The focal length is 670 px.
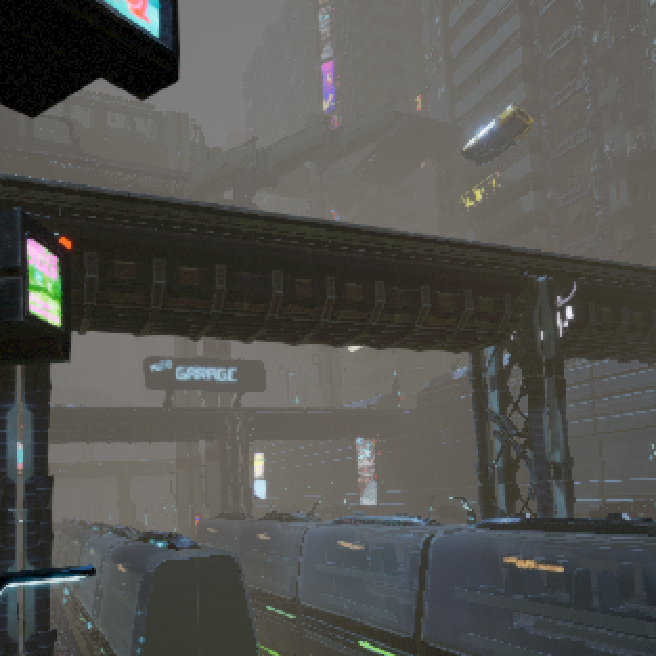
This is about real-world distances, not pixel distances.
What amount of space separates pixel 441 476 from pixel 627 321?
91.4ft

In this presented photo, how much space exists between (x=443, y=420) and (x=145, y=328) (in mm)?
33206

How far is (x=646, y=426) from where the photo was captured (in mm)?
30774

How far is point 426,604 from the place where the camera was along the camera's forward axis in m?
15.9

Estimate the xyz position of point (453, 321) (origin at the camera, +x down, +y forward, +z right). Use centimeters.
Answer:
(-7, 1804, 338)

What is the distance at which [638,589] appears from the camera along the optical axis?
30287mm

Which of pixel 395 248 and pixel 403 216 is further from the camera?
pixel 403 216

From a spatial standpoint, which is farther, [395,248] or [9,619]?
[395,248]

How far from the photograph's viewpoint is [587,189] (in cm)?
5020

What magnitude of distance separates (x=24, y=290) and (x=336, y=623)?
16517 mm

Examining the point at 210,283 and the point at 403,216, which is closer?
the point at 210,283

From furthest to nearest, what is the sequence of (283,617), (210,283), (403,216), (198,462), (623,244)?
(403,216) > (198,462) > (623,244) > (283,617) > (210,283)

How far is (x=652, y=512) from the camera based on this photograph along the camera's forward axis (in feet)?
97.2

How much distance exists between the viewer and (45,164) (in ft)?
161

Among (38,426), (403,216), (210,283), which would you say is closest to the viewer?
(38,426)

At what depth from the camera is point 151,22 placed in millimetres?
2986

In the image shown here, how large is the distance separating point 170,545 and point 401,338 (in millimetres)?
8089

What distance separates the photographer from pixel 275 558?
1028 inches

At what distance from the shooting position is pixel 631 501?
29180 millimetres

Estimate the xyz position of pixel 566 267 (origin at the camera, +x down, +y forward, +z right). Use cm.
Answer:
(-163, 1949, 688)

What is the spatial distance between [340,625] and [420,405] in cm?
3048

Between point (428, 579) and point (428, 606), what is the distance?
2.20 ft

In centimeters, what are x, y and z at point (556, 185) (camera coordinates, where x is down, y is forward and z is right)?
(-1069, 5375, 1782)
